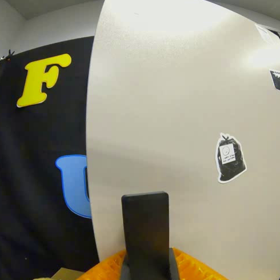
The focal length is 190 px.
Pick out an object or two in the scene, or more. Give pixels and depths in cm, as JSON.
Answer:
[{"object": "shoe cabinet door", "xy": [182, 129], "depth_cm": 16.5}]

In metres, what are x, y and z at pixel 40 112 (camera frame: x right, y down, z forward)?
(-0.431, -0.155, 0.736)

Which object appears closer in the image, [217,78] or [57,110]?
[217,78]

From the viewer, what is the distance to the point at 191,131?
16.5cm

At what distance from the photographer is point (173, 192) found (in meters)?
0.15

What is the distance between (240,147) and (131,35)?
0.18 meters

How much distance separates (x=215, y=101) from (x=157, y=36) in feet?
0.34

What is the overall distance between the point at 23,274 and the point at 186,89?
1141mm

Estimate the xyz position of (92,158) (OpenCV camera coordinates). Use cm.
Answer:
(-4.0, 1.7, 15.3)

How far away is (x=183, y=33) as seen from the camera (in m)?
0.18

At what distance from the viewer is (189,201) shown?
15.6 cm

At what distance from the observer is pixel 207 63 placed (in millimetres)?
177

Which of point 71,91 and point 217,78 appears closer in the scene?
point 217,78

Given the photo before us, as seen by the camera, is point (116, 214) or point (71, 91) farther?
point (71, 91)

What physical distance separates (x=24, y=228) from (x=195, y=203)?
857 mm

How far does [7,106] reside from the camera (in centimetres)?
74.3

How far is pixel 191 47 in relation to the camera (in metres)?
0.18

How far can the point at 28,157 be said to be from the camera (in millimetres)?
704
